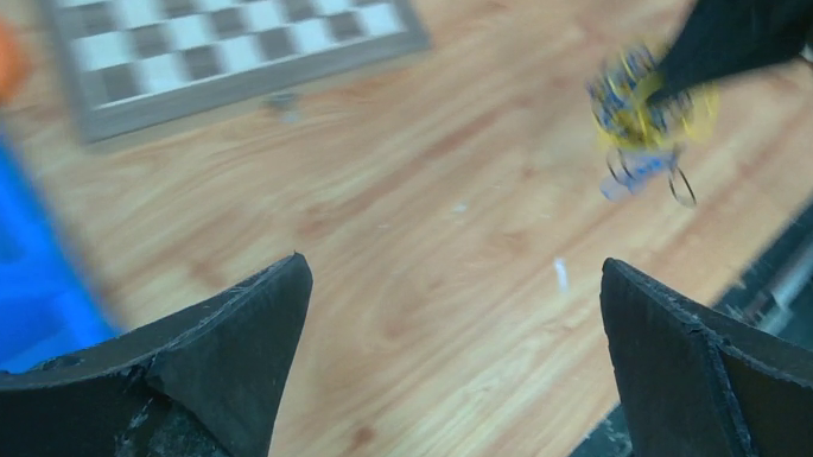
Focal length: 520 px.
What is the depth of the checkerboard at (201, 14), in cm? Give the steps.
Real size ≈ 29.0 cm
Opposite edges: (50, 14), (414, 14)
Apparent size = 414 − 50 = 364 px
Depth = focal length × real size / apparent size = 520 × 29.0 / 364 = 41.4 cm
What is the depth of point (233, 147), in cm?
42.0
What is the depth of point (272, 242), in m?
0.40
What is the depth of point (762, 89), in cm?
58.6
